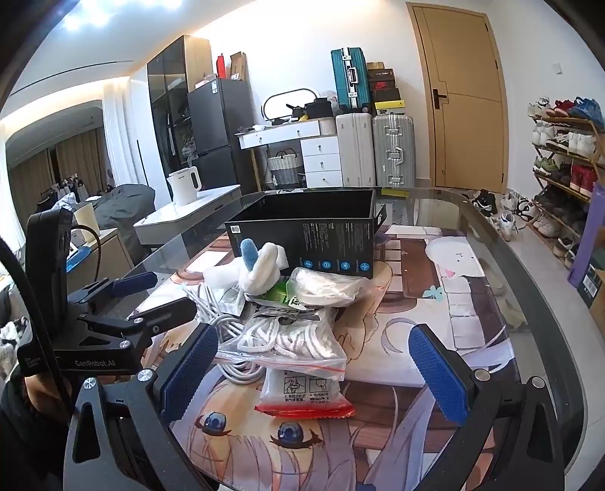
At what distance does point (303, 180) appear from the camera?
2150mm

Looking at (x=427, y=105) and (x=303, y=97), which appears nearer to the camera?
(x=427, y=105)

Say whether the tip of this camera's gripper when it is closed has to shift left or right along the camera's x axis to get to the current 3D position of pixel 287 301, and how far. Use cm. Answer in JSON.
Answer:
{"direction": "left", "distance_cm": 2.2}

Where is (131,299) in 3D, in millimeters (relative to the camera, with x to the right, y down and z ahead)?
(-290, 60, 281)

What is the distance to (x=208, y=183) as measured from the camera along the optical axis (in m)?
2.362

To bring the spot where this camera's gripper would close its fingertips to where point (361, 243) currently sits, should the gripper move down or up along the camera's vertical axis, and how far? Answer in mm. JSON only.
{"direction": "up", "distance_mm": 55}

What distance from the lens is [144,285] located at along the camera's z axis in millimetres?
202

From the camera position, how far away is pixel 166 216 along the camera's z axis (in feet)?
3.643

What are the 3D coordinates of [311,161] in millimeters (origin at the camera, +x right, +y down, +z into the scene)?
(-20, -910, 1963)

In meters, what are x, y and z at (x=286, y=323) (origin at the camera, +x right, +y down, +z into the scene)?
(-0.018, 0.041, 0.148)

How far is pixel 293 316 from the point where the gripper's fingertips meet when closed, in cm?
3.6

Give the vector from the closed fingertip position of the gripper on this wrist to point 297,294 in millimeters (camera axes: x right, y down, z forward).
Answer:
(-14, -11, 52)

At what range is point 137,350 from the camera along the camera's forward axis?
96mm

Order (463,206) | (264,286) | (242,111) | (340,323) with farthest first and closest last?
1. (242,111)
2. (463,206)
3. (340,323)
4. (264,286)

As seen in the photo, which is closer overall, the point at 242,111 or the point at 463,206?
the point at 463,206

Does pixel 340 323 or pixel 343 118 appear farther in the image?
pixel 343 118

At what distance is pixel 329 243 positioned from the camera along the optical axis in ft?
0.799

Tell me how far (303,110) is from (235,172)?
92.2 centimetres

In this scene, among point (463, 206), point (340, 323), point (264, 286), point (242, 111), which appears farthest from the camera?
point (242, 111)

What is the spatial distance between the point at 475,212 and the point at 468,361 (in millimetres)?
394

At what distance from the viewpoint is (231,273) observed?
0.760 ft

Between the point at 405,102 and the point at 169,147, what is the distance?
2796 millimetres

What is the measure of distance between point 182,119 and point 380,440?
3173 millimetres

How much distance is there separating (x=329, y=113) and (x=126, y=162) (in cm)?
303.4

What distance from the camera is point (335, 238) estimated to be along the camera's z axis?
23.9 cm

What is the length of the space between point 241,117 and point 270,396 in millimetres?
2642

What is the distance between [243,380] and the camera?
0.162m
